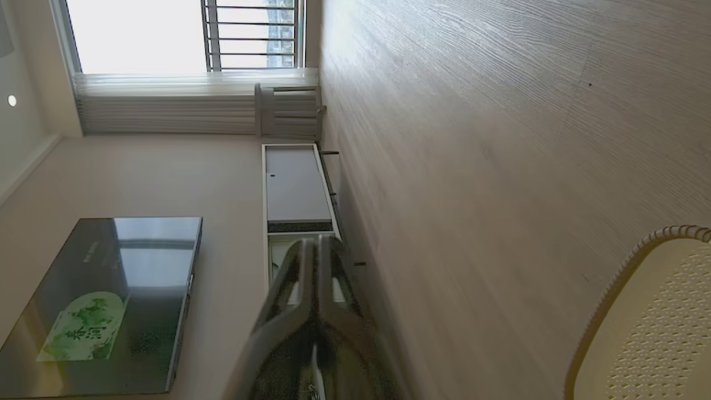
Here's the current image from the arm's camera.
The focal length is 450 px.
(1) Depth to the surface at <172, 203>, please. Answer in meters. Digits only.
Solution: 2.93
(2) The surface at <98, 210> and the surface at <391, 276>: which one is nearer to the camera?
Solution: surface at <391, 276>
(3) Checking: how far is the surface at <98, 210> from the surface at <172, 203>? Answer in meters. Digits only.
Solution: 0.48
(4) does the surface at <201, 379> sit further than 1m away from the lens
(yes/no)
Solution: Yes.
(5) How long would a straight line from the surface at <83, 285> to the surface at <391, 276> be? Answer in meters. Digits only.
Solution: 1.50
